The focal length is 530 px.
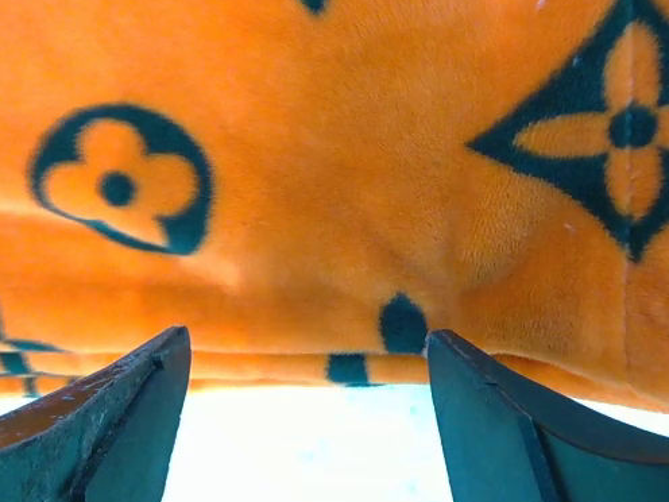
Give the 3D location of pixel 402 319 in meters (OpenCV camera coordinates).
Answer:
(0.023, 0.023, 0.182)

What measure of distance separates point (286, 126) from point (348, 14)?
1.57 inches

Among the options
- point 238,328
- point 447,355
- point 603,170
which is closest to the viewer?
point 447,355

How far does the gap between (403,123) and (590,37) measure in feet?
0.193

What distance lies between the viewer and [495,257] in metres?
0.176

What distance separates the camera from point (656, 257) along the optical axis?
162 mm

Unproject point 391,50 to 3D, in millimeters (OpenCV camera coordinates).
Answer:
(18, -63, 169)

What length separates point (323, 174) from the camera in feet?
0.594

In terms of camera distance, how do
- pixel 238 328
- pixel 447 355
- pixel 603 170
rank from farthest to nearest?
pixel 238 328
pixel 603 170
pixel 447 355

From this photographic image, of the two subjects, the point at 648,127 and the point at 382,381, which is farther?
the point at 382,381

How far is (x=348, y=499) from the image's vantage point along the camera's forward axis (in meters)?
0.212

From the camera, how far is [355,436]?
0.205m

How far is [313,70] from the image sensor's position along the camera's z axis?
0.174 meters

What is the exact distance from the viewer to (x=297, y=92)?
177mm

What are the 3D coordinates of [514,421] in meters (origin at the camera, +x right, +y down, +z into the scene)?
(0.031, 0.030, 0.091)

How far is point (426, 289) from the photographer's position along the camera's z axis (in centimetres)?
18.1

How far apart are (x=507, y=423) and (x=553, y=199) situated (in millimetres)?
94

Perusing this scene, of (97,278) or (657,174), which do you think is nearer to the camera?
(657,174)

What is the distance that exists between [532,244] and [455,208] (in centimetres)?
2.7

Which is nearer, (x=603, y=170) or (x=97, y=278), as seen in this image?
(x=603, y=170)

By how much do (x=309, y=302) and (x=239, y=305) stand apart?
0.026m

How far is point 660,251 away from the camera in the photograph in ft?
0.528

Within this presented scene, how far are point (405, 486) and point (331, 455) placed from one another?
3.1cm
